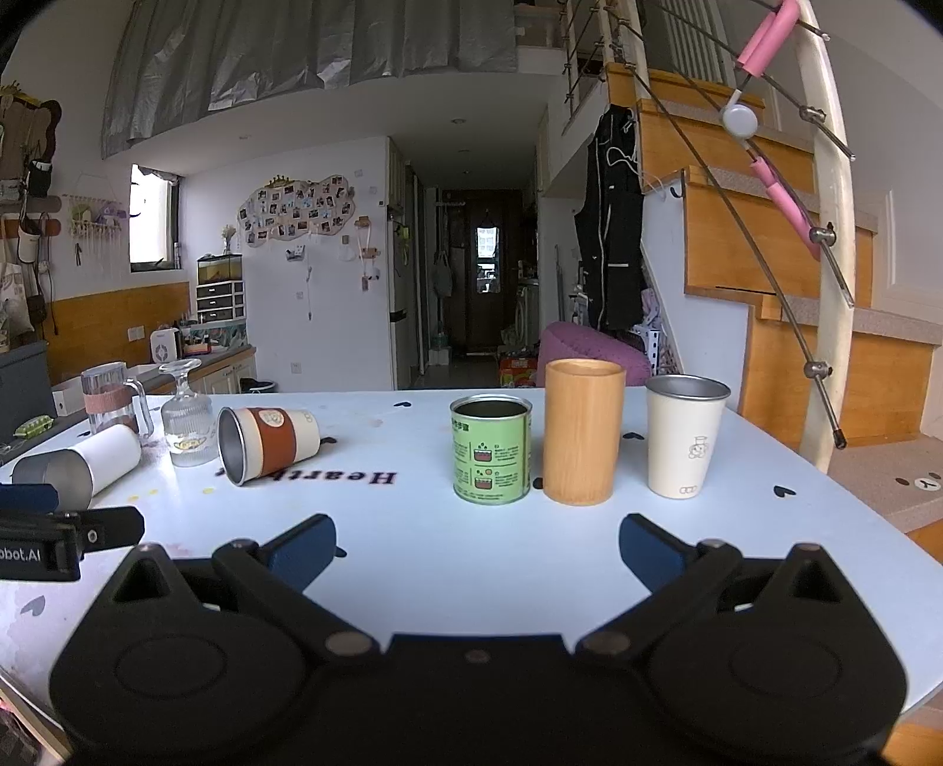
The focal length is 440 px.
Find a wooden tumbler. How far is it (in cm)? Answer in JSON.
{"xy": [584, 389], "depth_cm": 32.7}
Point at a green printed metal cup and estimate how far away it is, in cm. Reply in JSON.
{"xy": [489, 423], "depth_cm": 34.5}
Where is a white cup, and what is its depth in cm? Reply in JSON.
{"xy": [685, 405], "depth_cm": 32.2}
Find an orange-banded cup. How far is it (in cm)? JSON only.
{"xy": [260, 440], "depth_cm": 37.8}
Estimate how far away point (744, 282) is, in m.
0.700
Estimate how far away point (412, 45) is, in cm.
145.5
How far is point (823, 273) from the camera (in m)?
0.390
